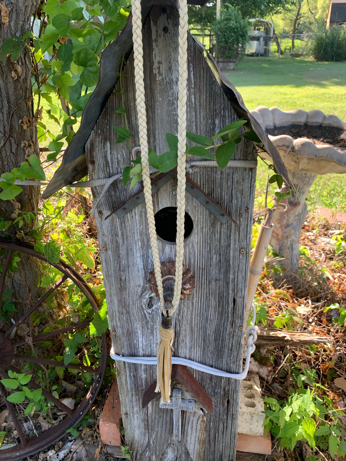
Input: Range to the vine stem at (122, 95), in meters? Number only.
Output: 0.575
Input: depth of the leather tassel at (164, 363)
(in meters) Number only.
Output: 0.685
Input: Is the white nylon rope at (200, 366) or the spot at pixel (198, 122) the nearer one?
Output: spot at pixel (198, 122)
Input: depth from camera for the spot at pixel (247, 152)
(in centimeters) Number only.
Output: 59.8
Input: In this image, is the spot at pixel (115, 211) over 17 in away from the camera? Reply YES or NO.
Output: YES.
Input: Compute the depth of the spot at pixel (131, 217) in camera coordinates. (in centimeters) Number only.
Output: 66.5
